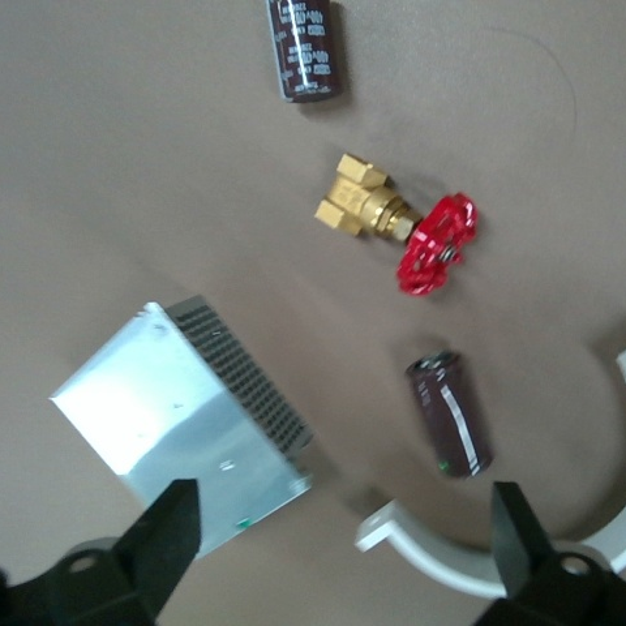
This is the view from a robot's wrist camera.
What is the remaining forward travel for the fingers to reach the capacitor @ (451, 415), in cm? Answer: 9.9
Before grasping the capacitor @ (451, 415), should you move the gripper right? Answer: Yep
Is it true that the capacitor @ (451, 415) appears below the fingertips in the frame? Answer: Nope
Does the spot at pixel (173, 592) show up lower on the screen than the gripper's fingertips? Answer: Yep
